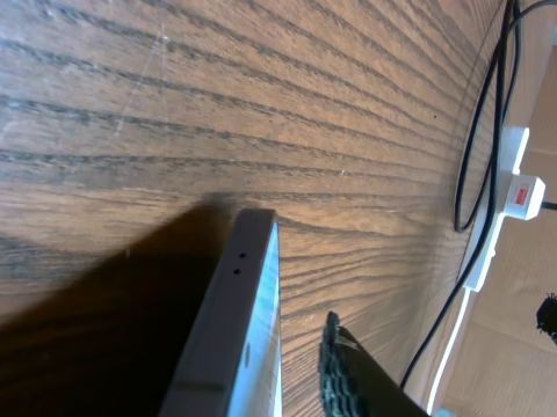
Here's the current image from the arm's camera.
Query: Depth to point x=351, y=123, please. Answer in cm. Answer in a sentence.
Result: Relative to the camera, point x=351, y=123 sits at a depth of 12.8 centimetres.
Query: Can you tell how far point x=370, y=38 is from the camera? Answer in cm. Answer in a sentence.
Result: Point x=370, y=38 appears at a camera distance of 12.4 centimetres.
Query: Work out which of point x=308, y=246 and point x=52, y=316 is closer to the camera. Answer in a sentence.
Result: In the depth comparison of point x=308, y=246 and point x=52, y=316, the closer one is point x=52, y=316.
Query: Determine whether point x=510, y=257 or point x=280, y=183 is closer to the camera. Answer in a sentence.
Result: Depth-wise, of point x=510, y=257 and point x=280, y=183, the nearer is point x=280, y=183.
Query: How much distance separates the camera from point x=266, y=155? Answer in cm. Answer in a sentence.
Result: Seen from the camera, point x=266, y=155 lies at a depth of 9.6 centimetres.
